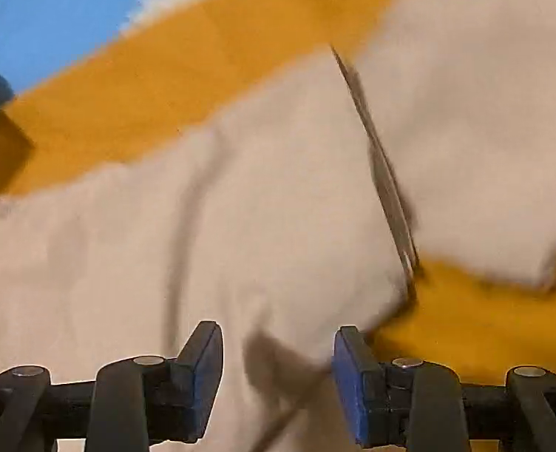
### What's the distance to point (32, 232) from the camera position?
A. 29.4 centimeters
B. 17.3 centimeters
A

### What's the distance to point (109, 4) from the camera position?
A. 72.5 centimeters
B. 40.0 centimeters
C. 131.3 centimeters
B

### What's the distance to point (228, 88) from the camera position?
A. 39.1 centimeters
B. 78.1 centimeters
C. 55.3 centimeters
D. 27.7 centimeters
D

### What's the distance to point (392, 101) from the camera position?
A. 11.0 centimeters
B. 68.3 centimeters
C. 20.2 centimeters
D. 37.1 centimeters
C

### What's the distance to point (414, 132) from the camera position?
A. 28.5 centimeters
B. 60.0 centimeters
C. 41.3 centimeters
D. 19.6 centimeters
D

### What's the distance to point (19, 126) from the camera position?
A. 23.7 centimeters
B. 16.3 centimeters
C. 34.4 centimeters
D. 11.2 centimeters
C

